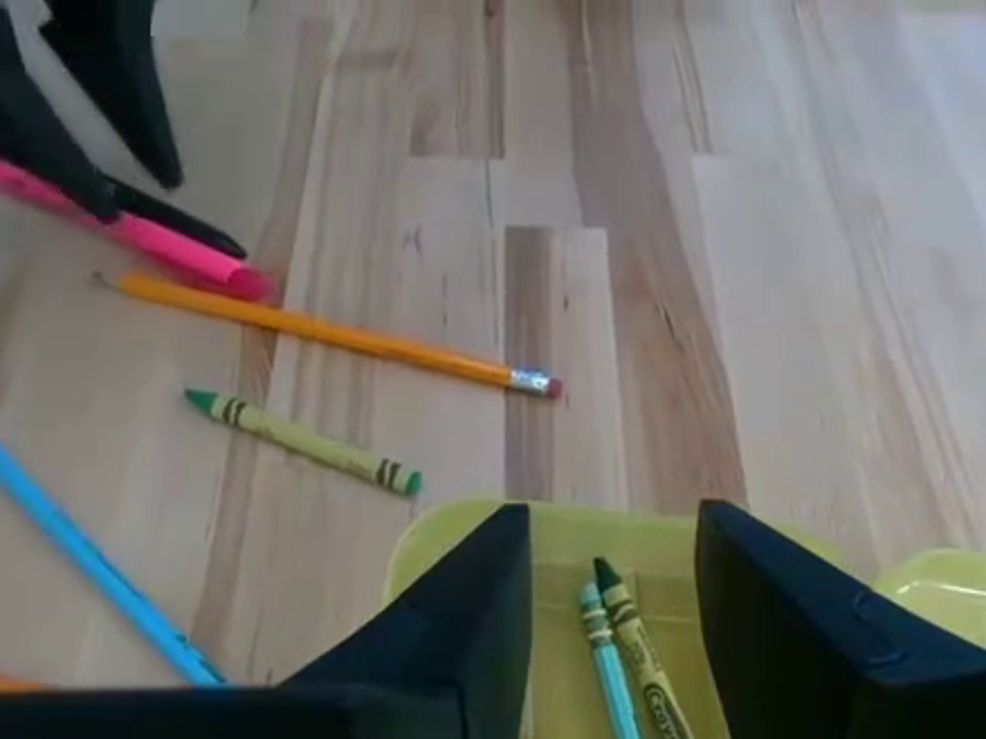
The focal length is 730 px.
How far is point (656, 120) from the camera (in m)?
0.36
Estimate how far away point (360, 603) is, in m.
0.24
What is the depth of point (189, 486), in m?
0.26
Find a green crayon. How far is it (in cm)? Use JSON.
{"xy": [225, 407], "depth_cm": 26.6}
